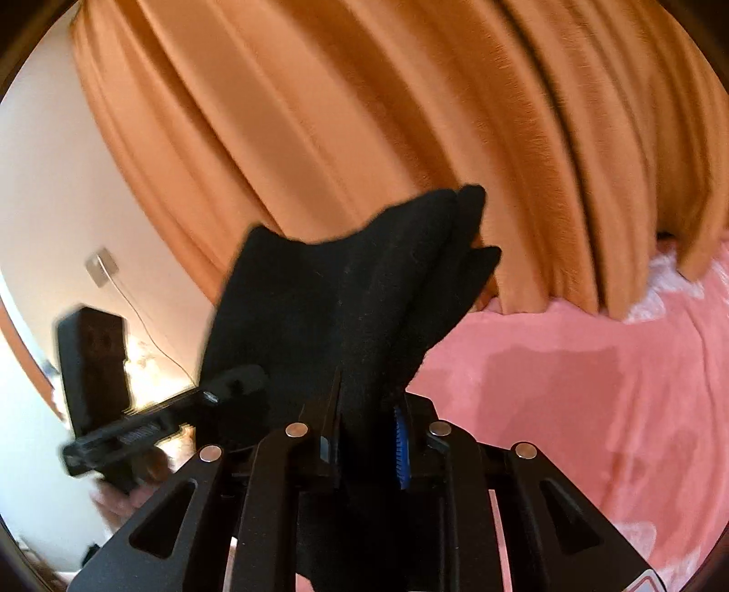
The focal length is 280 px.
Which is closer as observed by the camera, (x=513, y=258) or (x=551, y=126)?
(x=551, y=126)

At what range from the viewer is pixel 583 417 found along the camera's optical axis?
0.886 ft

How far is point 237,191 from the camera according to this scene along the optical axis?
0.53 metres

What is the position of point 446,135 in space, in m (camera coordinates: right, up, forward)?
(0.112, 0.222, 0.310)

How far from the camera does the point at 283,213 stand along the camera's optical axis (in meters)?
0.51

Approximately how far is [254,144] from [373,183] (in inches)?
9.30

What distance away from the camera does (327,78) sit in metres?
0.31

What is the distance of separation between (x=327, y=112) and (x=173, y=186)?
1.689ft

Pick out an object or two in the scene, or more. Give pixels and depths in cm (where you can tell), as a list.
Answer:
- pale wall (41,191)
- pink bedspread (592,387): 29.0 cm
- orange curtains (410,114): 33.0 cm

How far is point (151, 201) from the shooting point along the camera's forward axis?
663 millimetres

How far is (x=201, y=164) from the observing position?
50.3 centimetres

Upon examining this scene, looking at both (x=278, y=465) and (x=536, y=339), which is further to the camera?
(x=536, y=339)

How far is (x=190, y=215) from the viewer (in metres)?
0.64

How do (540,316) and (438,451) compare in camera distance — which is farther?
(540,316)

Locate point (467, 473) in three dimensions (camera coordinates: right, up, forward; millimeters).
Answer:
(28, -44, 60)

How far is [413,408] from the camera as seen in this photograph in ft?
0.30

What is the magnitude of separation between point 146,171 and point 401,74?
29.62 inches

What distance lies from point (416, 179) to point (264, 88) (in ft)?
1.06
